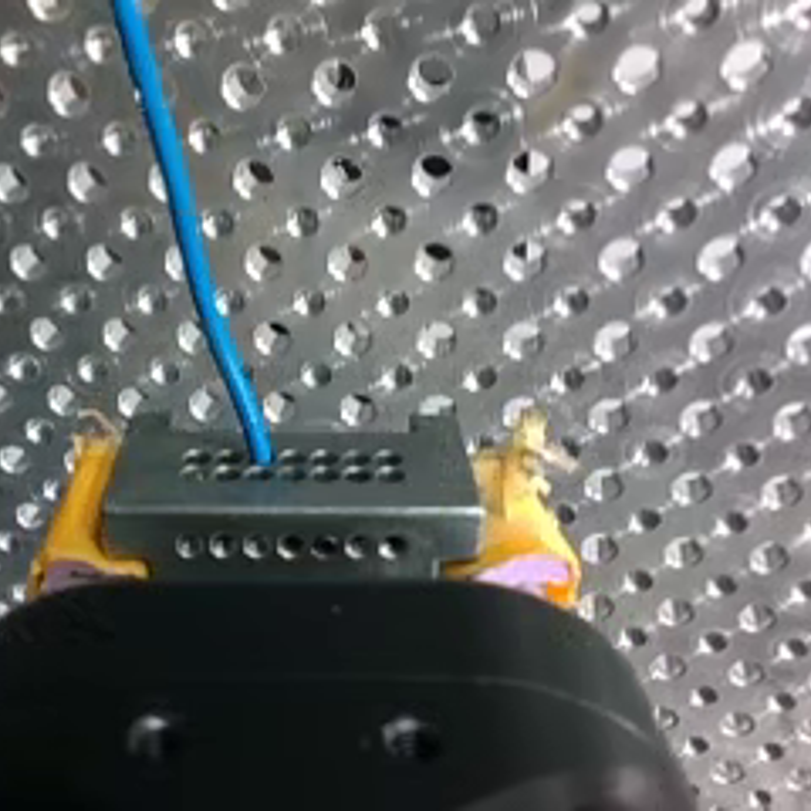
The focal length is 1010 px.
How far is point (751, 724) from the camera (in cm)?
28.3
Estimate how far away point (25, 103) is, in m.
0.230
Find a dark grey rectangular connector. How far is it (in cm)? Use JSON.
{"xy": [363, 508], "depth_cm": 11.5}
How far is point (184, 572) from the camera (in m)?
0.122
